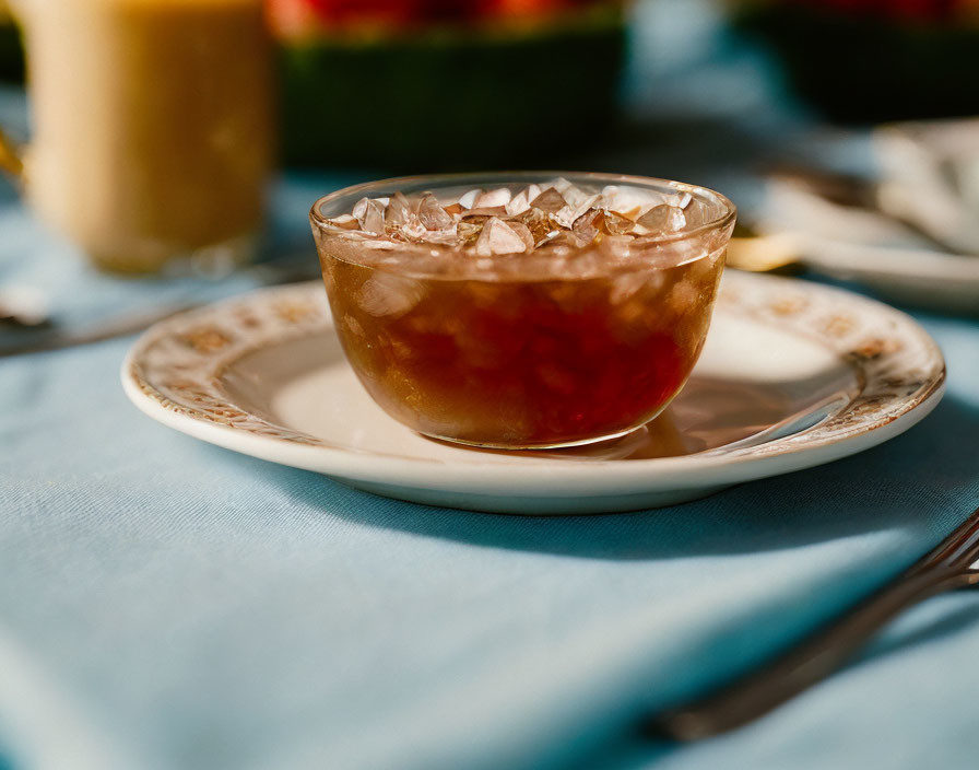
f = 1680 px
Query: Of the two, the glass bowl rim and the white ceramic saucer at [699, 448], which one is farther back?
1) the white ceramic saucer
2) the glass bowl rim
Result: 2
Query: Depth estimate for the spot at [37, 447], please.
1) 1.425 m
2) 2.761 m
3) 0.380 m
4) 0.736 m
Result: 3
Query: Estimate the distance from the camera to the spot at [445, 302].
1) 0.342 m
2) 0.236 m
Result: 1
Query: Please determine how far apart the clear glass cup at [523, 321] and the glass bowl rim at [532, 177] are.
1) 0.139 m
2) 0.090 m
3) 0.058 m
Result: 2
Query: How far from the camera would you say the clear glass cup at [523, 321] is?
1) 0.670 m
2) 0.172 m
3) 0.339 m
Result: 3
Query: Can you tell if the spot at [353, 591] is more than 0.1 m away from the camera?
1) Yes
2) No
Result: 1
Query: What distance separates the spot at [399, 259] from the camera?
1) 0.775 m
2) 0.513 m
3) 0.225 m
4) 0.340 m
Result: 4
